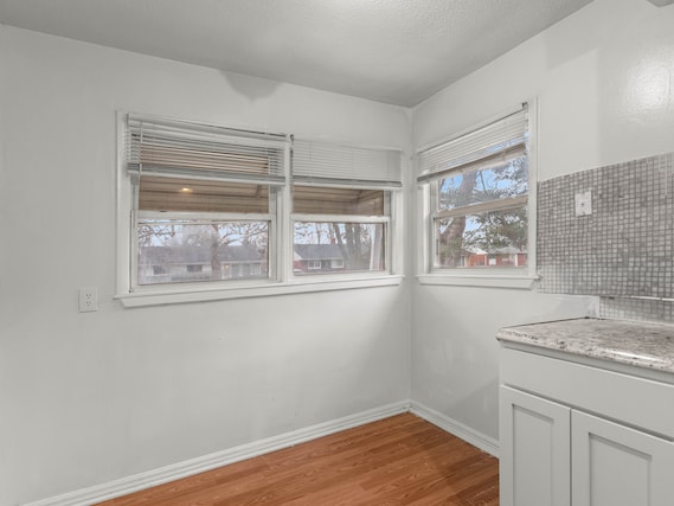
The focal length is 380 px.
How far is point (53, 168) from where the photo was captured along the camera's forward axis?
76.4 inches

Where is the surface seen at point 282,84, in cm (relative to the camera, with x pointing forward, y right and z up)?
(256, -36, 112)

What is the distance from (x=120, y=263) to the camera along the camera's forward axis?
2083mm

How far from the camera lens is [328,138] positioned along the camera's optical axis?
107 inches

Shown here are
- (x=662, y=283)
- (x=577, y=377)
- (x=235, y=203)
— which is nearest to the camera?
(x=577, y=377)

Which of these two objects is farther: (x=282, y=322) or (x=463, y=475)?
(x=282, y=322)

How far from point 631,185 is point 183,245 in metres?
2.34

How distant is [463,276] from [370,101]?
1460mm

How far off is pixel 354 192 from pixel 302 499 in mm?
2000

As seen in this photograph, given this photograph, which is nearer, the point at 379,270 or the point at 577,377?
the point at 577,377

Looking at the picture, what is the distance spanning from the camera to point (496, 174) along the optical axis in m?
2.44

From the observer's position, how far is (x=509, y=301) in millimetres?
2252

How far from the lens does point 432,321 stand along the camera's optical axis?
2.83m

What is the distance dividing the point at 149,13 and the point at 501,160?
2.04 metres

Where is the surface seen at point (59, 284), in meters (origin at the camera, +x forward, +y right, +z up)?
(1.95, -1.42, -0.16)

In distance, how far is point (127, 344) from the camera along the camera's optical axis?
2.10 metres

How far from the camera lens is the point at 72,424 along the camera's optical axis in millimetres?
1974

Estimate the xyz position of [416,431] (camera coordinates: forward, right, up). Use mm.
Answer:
(2678, 551, -1244)

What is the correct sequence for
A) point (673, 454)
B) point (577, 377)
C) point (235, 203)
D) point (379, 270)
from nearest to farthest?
point (673, 454) → point (577, 377) → point (235, 203) → point (379, 270)

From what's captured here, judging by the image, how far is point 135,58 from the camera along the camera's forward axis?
213cm

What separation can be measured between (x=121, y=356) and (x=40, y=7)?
5.66ft

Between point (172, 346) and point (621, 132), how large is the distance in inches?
99.7
